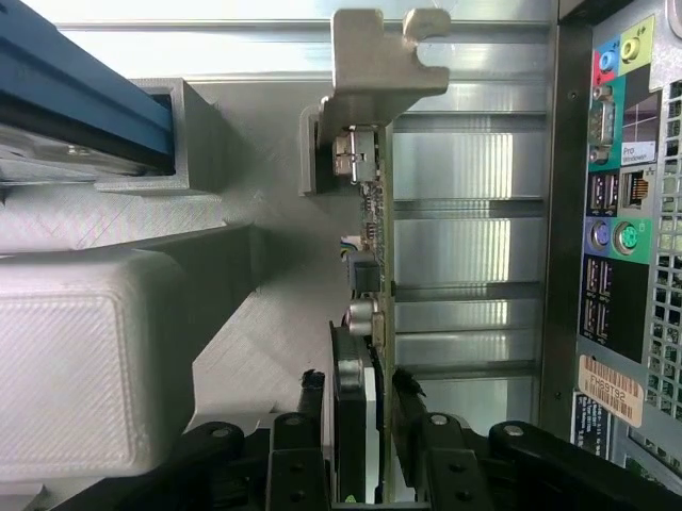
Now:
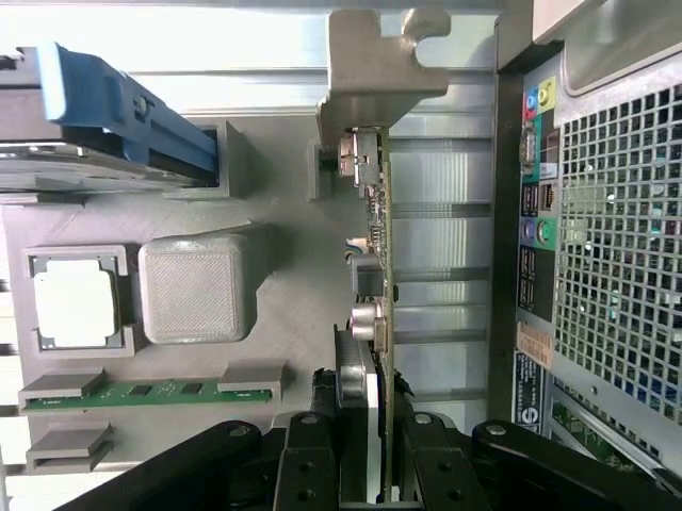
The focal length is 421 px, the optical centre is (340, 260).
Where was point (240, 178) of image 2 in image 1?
[209, 164]
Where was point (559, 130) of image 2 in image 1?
[661, 93]
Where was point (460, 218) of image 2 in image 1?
[502, 219]
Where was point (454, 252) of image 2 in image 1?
[493, 263]
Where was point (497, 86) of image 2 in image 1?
[556, 42]
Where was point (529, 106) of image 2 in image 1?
[603, 67]
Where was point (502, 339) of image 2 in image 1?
[557, 376]
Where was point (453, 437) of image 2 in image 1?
on the gripper
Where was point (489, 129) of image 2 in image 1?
[543, 101]
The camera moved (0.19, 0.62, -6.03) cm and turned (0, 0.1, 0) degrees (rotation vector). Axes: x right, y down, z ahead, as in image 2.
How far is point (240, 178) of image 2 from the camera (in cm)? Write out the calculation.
Same point in image 1: (209, 164)
Lens distortion: small
With the camera's turn undone = (209, 164) rotated by (0, -0.1, 0) degrees = (208, 164)
Shift in x = 208 − 240 = -32 px
Pixels from centre = 208 − 340 = -132 px
Depth = (focal length × move right − pixels from centre × move ahead) ÷ shift = (421 × 0.19 − (-132) × (-6.03)) ÷ (-32) = (79.99 − 795.96) ÷ (-32) = -715.97 ÷ (-32) = 22.4 cm
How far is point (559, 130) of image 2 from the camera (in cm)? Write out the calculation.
Same point in image 1: (661, 93)
Lens distortion: small
With the camera's turn undone = (661, 93) rotated by (0, -0.1, 0) degrees = (660, 93)
Shift in x = 660 − 559 = 101 px
Pixels from centre = 660 − 340 = 320 px
Depth = (focal length × move right − pixels from centre × move ahead) ÷ shift = (421 × 0.19 − 320 × (-6.03)) ÷ 101 = (79.99 − (-1929.6)) ÷ 101 = 2009.59 ÷ 101 = 19.9 cm
